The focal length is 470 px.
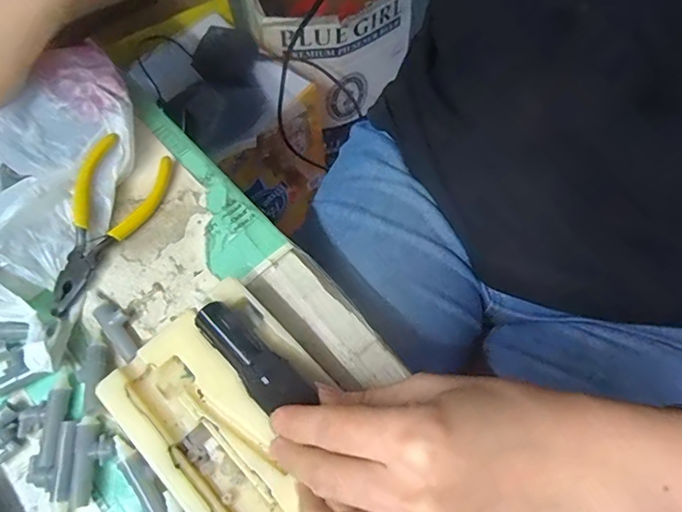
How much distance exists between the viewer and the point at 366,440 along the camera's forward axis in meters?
0.17

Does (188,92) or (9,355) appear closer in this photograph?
(9,355)

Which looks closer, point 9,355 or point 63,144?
point 9,355

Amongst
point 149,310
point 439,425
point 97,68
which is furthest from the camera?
point 97,68

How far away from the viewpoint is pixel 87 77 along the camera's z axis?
0.30 m

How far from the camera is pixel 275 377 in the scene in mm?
225

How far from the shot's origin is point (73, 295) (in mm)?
270

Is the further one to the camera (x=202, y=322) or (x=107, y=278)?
(x=107, y=278)

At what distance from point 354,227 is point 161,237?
13.2 cm

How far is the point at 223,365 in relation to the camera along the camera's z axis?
0.24m

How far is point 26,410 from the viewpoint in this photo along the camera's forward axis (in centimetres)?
24.5

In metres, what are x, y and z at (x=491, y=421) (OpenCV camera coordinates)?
(0.056, 0.061, 0.173)

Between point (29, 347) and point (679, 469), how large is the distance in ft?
0.96

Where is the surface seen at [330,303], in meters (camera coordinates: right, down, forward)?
(-0.006, 0.028, 0.276)

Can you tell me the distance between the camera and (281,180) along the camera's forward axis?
30.84 inches

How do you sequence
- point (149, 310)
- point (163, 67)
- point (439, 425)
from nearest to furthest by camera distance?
point (439, 425)
point (149, 310)
point (163, 67)

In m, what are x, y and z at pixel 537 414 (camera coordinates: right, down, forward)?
(0.075, 0.060, 0.179)

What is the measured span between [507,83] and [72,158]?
0.835 feet

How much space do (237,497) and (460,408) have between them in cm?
12.0

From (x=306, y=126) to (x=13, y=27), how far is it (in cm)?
49.3

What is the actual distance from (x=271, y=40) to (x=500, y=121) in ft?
2.07

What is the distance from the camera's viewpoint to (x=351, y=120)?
97.6cm

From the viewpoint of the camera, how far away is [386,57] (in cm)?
90.5
